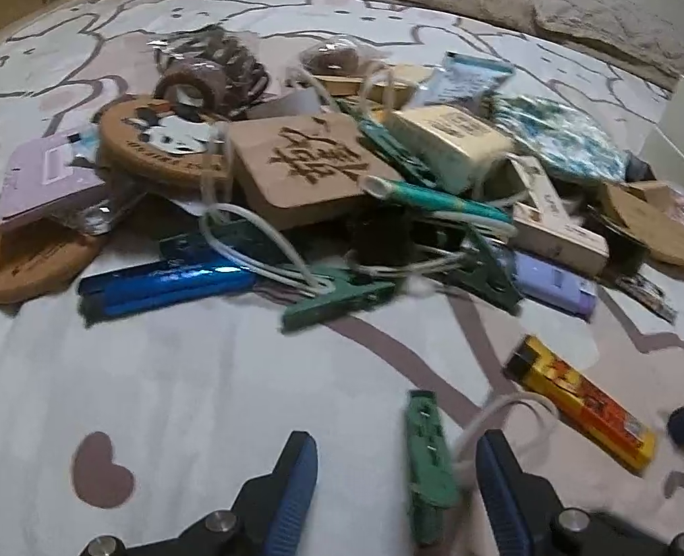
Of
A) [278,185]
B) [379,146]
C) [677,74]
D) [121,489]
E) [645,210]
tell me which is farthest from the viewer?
[677,74]

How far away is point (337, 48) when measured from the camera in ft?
1.039

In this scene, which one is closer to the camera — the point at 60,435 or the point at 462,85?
the point at 60,435

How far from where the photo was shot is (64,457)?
0.364 ft

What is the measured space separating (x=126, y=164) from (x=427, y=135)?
0.145 m

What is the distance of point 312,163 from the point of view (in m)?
0.189

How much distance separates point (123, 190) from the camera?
0.578 ft

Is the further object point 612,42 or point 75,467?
point 612,42

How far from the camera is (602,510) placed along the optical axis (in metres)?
0.114

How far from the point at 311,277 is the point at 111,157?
0.112 m

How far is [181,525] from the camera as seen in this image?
0.343 feet

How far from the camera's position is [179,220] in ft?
0.652

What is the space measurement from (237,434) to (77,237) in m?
0.127

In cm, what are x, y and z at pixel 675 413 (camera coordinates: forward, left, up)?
(14.1, -15.6, -5.9)

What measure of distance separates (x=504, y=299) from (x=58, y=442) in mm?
197

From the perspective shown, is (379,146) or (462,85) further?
(462,85)

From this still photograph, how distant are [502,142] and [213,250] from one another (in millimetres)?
167

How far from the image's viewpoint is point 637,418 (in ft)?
0.477

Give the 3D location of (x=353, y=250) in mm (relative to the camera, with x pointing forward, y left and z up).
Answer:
(181, -5, 12)

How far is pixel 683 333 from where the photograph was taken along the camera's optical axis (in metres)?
0.185

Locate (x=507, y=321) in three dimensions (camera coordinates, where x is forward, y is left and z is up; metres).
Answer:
(0.179, -0.076, -0.019)

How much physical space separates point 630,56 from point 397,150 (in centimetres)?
92.3

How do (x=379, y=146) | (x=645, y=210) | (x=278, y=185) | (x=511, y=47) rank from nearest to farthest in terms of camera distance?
(x=278, y=185), (x=379, y=146), (x=645, y=210), (x=511, y=47)
